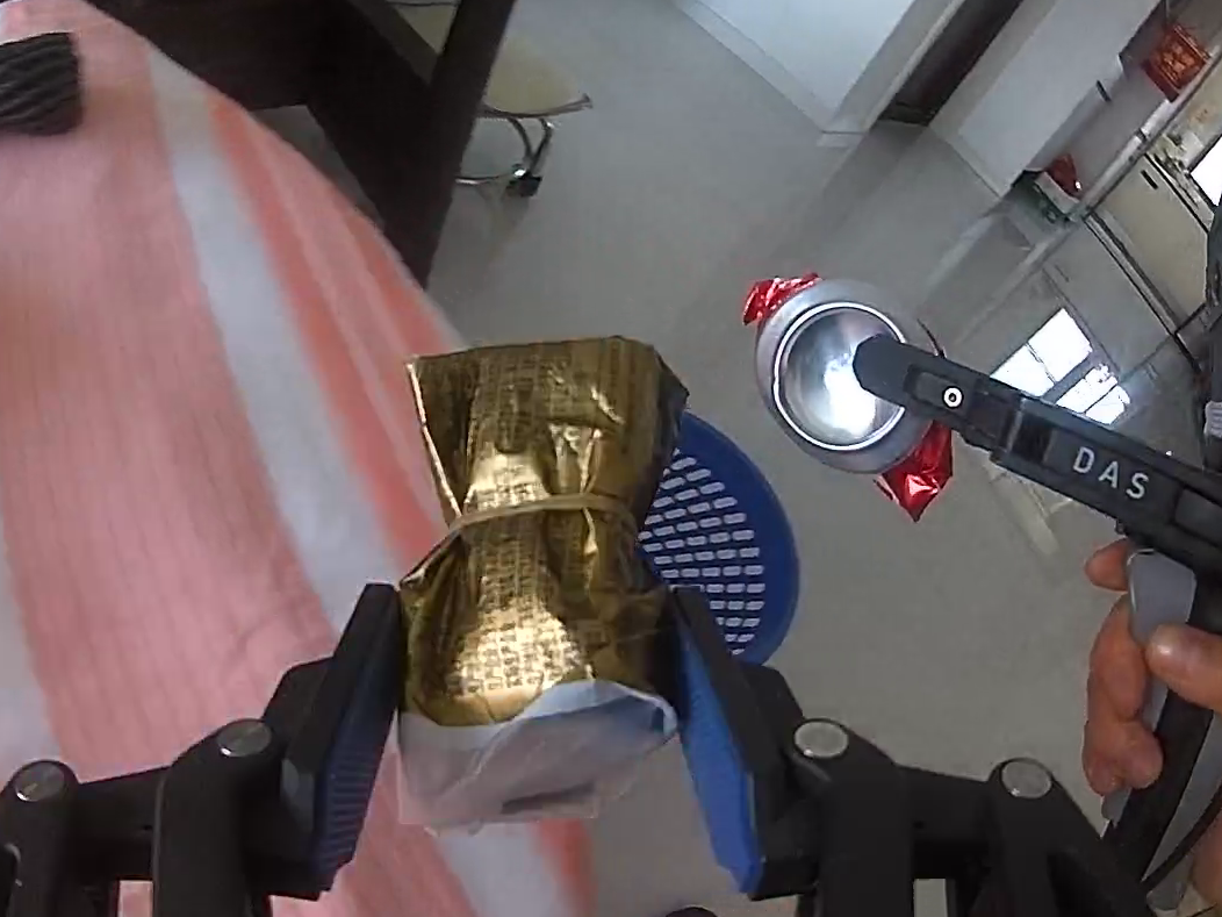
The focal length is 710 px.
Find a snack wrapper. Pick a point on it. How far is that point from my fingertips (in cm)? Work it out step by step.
Where the fingertips would meet: pixel (529, 598), depth: about 13.1 cm
Snack wrapper: pixel (532, 708), depth: about 8.9 cm
Forward = object depth - fingertip depth = 8.9 - 13.1 = -4.2 cm
Right of the fingertips: about 0.1 cm
Down from the fingertips: about 0.4 cm
Straight-line distance = sqrt(forward^2 + right^2 + down^2) = sqrt((-4.2)^2 + 0.1^2 + 0.4^2) = 4.2 cm
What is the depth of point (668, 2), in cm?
221.7
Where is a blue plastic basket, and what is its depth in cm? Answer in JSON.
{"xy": [713, 530], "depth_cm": 63.8}
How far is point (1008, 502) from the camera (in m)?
1.231
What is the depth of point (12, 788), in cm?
5.7
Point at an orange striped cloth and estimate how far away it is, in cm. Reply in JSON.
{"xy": [113, 467], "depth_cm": 19.2}
